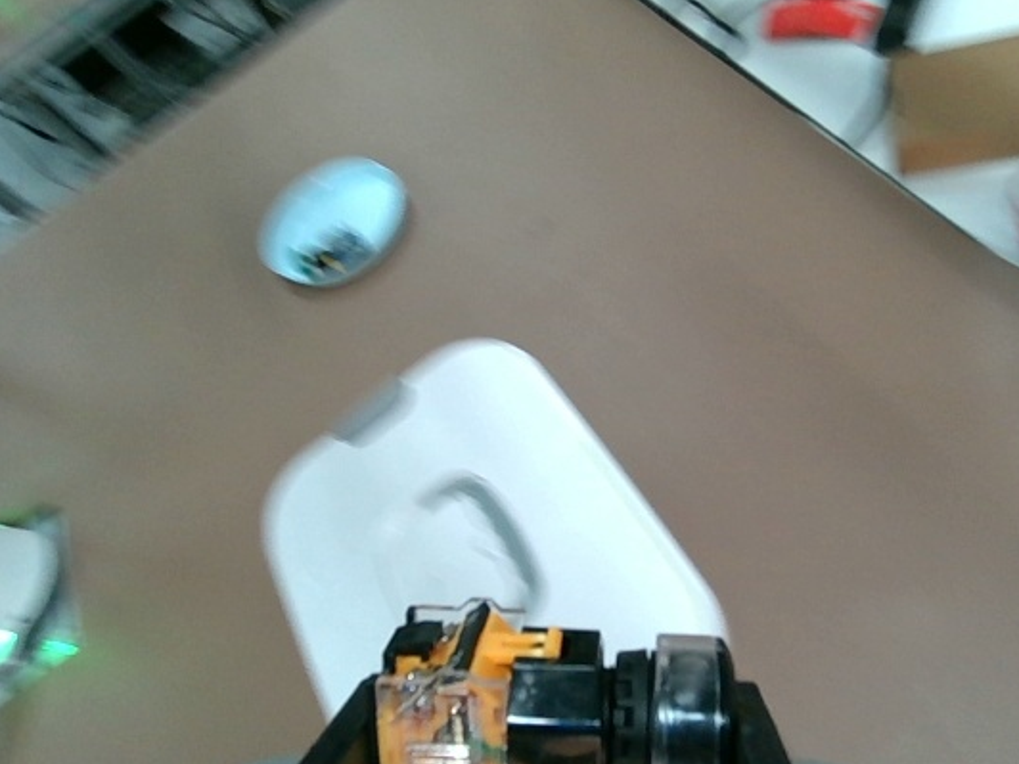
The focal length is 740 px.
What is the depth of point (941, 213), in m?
0.667
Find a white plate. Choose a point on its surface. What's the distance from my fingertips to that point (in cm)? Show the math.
Where the fingertips would meet: pixel (565, 715), depth ≈ 16.4 cm
White plate: pixel (351, 202), depth ≈ 92.3 cm
Ahead = object depth - fingertip depth = 92.3 - 16.4 = 75.9 cm
Right of the fingertips ≈ -31.8 cm
Down from the fingertips ≈ -36.5 cm
Straight-line distance = sqrt(ahead^2 + right^2 + down^2) = sqrt(75.9^2 + (-31.8)^2 + (-36.5)^2) = 90.0 cm
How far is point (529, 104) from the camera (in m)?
0.923
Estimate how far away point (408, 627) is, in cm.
14.4
